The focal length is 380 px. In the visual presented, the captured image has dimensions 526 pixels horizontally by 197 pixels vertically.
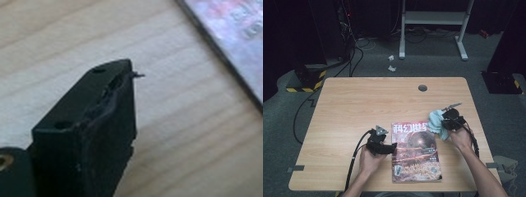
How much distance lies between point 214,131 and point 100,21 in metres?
0.054

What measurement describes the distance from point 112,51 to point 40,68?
0.023 metres

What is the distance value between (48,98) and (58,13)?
31 millimetres

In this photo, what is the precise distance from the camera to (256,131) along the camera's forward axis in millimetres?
115

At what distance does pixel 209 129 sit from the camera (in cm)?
11.6

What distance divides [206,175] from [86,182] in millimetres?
50

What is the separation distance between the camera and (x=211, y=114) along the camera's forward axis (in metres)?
0.118

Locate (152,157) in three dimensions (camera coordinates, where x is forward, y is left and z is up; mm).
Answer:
(115, -7, -17)

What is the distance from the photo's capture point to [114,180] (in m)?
0.085

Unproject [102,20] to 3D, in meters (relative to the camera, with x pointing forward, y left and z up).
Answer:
(0.132, 0.010, 0.027)

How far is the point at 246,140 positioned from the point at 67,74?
60 millimetres

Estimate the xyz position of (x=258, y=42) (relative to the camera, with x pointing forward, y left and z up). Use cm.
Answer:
(11.8, -4.1, 1.8)

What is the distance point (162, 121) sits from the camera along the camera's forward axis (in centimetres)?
11.8

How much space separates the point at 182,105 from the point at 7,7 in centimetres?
6.8

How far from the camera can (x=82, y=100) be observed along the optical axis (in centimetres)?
7.8

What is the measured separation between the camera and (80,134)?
6.9cm

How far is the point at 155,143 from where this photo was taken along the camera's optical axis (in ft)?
0.381

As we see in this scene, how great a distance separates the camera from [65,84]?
0.410ft

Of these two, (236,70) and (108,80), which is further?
(236,70)

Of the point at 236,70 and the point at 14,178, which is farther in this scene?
the point at 236,70
